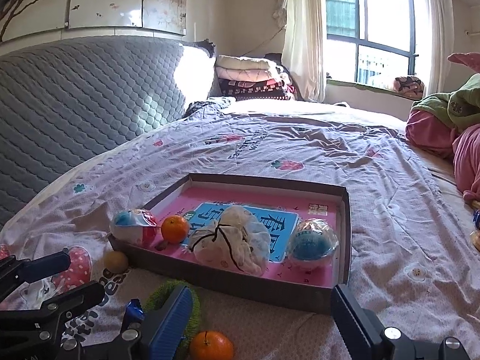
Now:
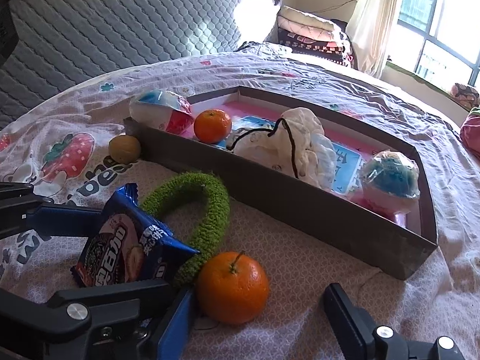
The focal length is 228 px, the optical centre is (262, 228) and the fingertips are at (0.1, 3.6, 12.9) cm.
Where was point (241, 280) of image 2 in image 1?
[214, 347]
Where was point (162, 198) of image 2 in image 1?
[155, 301]
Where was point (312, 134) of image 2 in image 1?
[245, 226]
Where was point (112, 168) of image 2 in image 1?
[112, 280]
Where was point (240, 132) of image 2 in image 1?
[195, 236]
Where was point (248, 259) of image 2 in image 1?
[215, 334]
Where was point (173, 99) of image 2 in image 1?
[140, 217]
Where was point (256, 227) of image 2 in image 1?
[220, 306]
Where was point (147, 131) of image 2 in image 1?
[128, 248]
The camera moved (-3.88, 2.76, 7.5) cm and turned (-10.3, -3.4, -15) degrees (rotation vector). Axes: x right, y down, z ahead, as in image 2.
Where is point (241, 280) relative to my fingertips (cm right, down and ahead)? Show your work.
Same point in image 1: (214, 347)
Lens distortion: too large to triangulate
Estimated depth ≈ 10.4 cm
Right of the camera = (x − centre x) × depth ÷ focal length = (241 − 262) × 10.4 ÷ 228 = -1.0 cm
Down from the camera = (y − centre y) × depth ÷ focal length = (280 − 228) × 10.4 ÷ 228 = 2.4 cm
Offset = (right, down, depth) − fingertips = (-1.0, 2.4, 10.4) − (0.1, 3.6, 12.9) = (-1.1, -1.2, -2.5) cm
Between the fingers? maybe
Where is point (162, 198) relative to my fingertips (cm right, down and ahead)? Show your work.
Same point in image 1: (155, 301)
Lens distortion: too large to triangulate
Estimated depth ≈ 13.9 cm
Right of the camera ≈ -6.6 cm
Down from the camera ≈ -2.0 cm
Offset = (right, down, depth) − fingertips = (-6.6, -2.0, 13.9) − (0.1, 3.6, 12.9) = (-6.7, -5.6, 1.0) cm
Between the fingers? no
